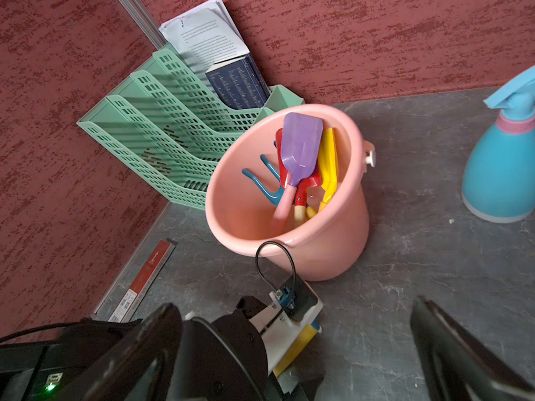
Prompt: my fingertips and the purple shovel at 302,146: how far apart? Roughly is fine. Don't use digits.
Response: twenty-nine centimetres

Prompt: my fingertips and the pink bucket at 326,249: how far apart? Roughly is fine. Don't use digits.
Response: twenty-one centimetres

